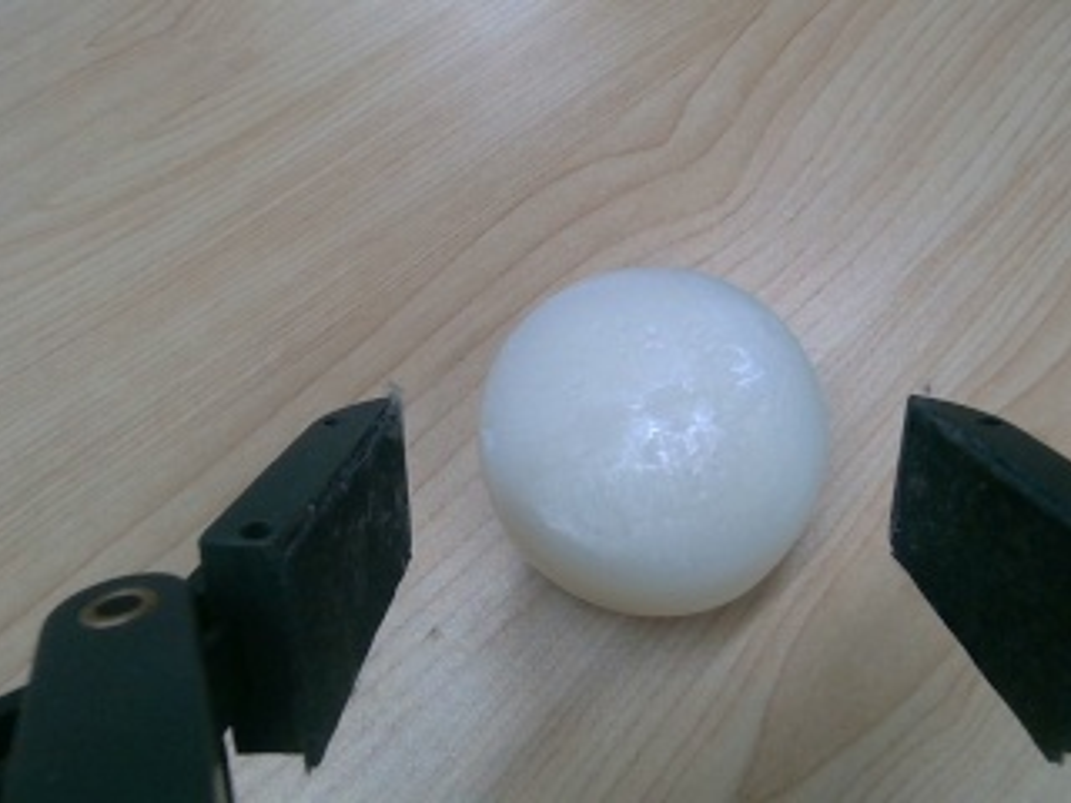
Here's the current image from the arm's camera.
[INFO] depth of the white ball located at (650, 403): 5.1 in.
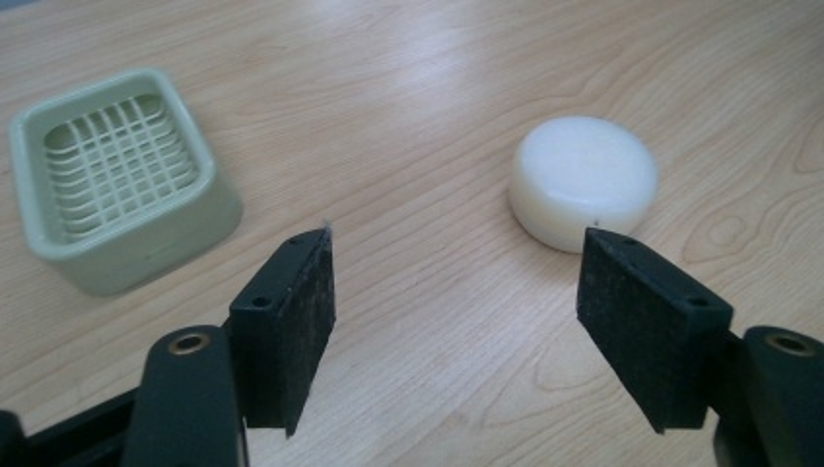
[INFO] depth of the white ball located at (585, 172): 7.5 in.
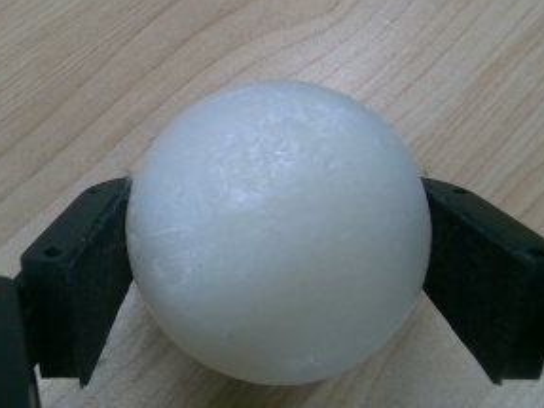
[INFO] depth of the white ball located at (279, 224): 2.7 in.
